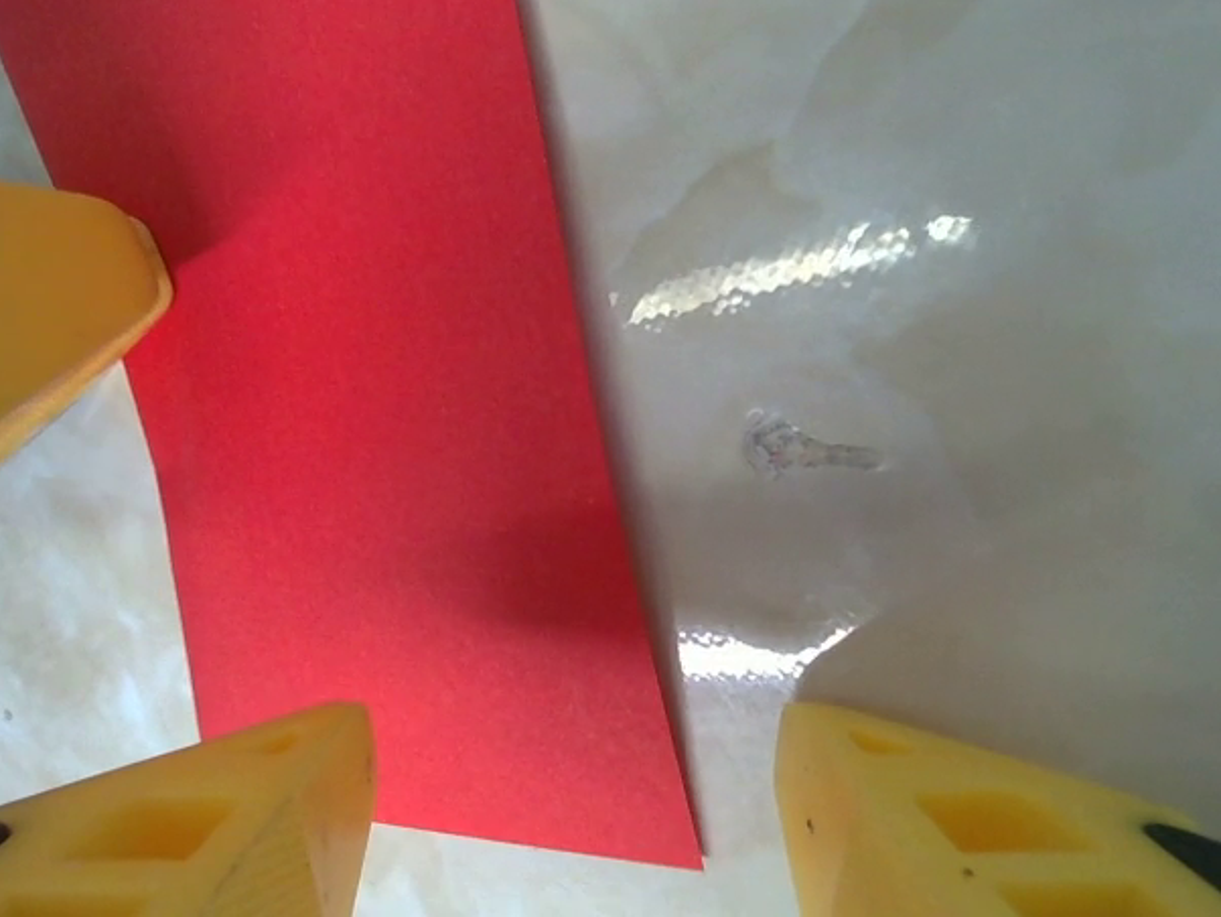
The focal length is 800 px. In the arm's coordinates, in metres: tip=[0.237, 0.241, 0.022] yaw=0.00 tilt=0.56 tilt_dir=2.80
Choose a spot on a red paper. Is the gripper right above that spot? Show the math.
Red paper: at (362, 380)
Spot straight below the gripper: (624, 689)
Gap right in the picture ~ -0.040 m
Gap up in the picture ~ 0.037 m
Picture right, in the arm's axes = (cos(yaw), sin(yaw)) = (cos(0.00), sin(0.00)) = (1.000, 0.000)
Picture up, in the arm's axes = (-sin(yaw), cos(yaw)) = (0.000, 1.000)
Move = gap right * picture right + gap up * picture up = -0.040 * (1.000, 0.000) + 0.037 * (0.000, 1.000) = (-0.040, 0.037) m
Target = tip + move = (0.237, 0.241) + (-0.040, 0.037) = (0.197, 0.278) m
Distance to move = sqrt((-0.040)**2 + 0.037**2) = 0.054 m
Lined up (within 0.02 m)? 0.054 >= 0.02, so no
